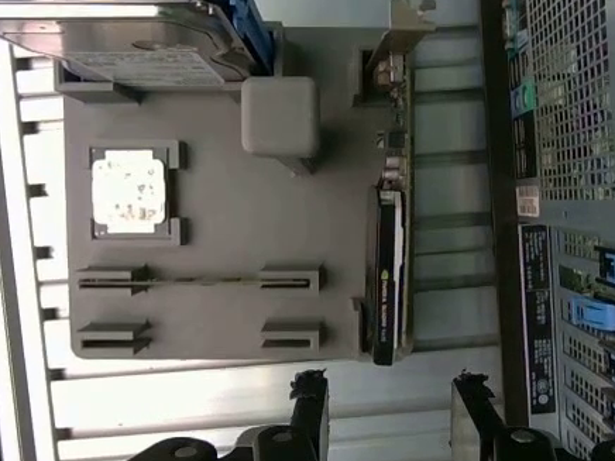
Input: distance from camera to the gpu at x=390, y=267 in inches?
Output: approx. 10.8 in
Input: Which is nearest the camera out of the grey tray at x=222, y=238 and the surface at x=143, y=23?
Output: the surface at x=143, y=23
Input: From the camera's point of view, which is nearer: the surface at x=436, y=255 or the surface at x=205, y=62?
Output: the surface at x=205, y=62
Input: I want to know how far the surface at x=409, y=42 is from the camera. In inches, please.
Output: approx. 9.6 in
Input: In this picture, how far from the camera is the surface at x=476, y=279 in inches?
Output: approx. 13.8 in
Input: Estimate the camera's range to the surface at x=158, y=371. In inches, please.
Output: approx. 14.7 in
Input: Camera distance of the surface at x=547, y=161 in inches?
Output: approx. 10.9 in
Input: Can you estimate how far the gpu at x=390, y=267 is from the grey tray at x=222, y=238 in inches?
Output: approx. 4.9 in
